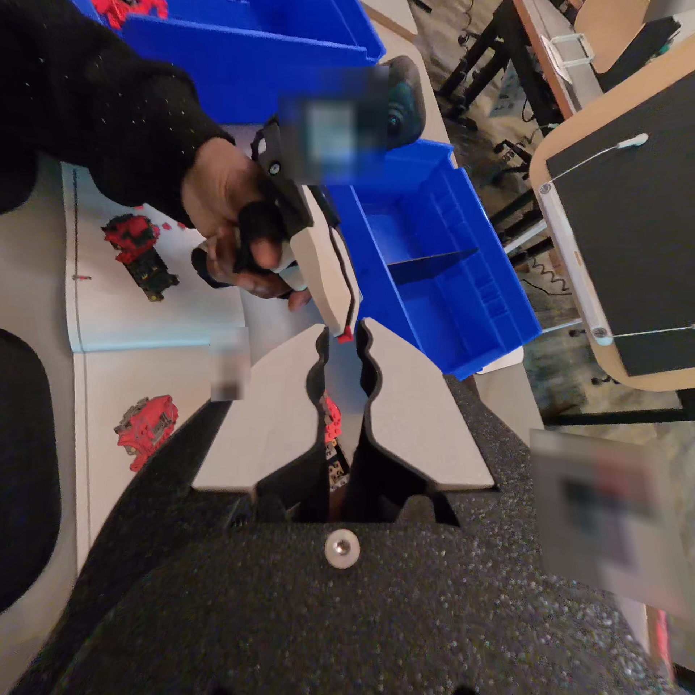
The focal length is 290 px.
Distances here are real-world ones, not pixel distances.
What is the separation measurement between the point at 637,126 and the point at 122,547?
0.525 metres

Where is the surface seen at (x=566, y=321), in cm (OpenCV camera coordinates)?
(165.8, -19.9, 220.9)

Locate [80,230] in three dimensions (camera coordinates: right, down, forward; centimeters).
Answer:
(-22.1, -9.7, 24.1)

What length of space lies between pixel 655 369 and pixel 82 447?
21.18 inches

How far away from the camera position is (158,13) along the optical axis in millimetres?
332

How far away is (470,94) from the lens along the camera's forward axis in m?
2.060

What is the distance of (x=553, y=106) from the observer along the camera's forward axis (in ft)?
4.590

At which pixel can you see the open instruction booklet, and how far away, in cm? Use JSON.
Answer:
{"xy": [124, 331], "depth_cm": 23.6}

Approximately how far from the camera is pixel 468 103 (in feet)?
6.992

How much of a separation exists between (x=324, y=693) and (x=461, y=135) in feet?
9.296

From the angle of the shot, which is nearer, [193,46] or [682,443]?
[193,46]

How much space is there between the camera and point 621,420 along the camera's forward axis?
152.6 centimetres

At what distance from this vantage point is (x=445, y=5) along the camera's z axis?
269.8 centimetres

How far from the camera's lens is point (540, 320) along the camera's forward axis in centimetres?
203.0

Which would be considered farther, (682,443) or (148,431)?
(682,443)

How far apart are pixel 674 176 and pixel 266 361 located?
1.490ft

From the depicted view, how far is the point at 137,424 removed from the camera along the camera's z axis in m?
0.230

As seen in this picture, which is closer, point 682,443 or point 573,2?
point 573,2
